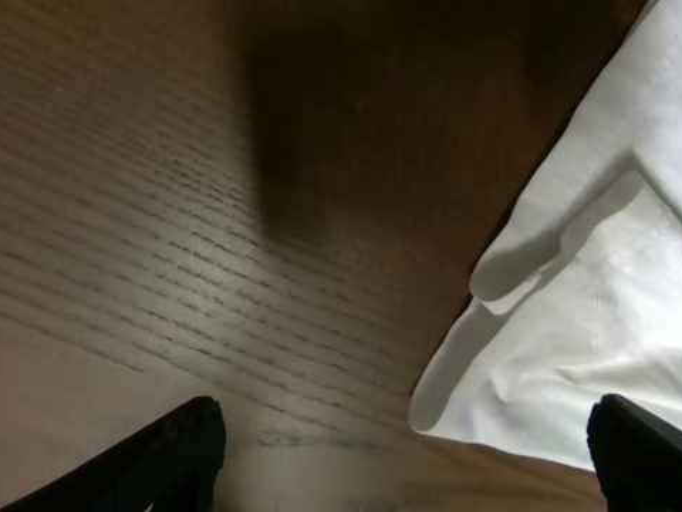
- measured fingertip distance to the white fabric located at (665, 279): 6 inches.
